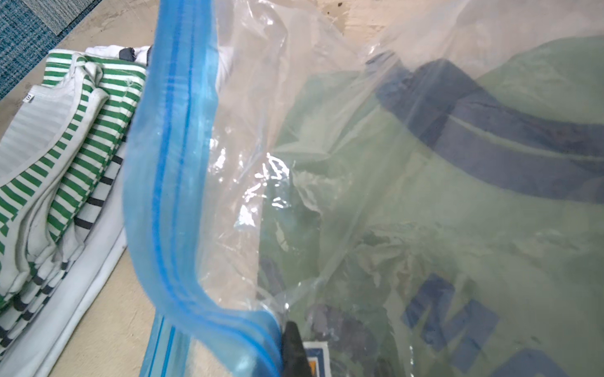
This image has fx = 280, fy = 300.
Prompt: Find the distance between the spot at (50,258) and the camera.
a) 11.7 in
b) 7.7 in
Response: b)

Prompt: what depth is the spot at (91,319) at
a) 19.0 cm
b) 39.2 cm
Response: a)

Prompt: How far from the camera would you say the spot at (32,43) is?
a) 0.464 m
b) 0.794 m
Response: a)

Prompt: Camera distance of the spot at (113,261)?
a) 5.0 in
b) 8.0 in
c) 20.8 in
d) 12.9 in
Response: b)

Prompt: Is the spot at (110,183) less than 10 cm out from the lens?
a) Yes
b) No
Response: b)

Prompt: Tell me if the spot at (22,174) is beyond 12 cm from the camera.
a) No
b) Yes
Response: b)

